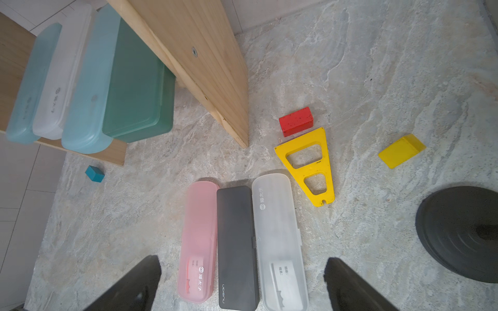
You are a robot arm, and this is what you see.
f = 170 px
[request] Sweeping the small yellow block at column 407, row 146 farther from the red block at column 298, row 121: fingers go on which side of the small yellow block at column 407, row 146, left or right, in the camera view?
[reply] left
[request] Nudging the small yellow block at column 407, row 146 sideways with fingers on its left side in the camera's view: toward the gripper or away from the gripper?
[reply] away from the gripper
